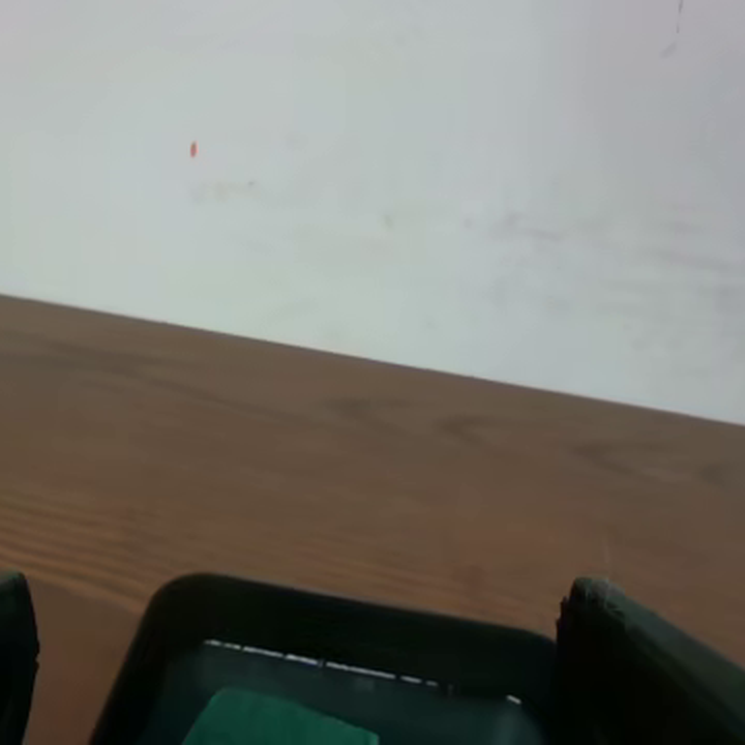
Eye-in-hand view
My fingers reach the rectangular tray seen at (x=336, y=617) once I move 2 centimetres to the right, 16 centimetres down and 15 centimetres forward.
